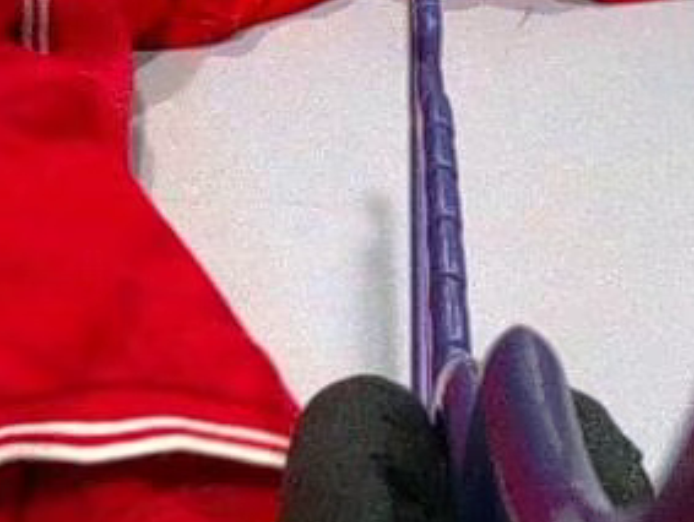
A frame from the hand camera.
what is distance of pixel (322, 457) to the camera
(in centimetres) I'd say 7.3 centimetres.
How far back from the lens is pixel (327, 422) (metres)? About 0.078 metres.
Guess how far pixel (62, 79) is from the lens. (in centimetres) It's 26.9 centimetres away.
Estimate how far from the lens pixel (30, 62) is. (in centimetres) Estimated at 27.7 centimetres.
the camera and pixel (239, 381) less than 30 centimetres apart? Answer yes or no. Yes.
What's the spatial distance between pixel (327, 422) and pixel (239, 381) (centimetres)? 14.5 centimetres or so.
